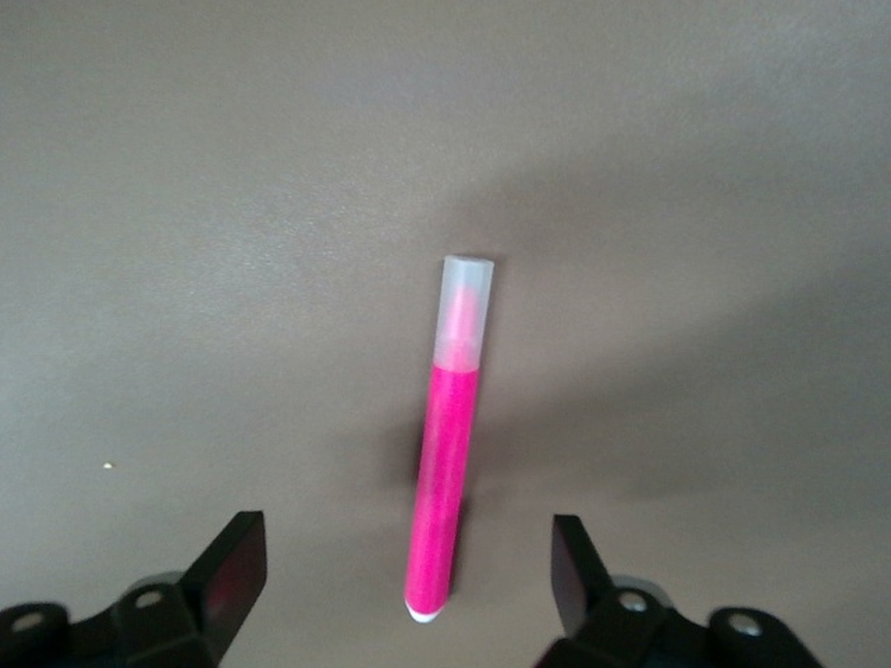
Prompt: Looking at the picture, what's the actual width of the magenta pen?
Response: About 0.015m.

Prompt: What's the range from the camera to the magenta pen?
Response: About 0.179m.

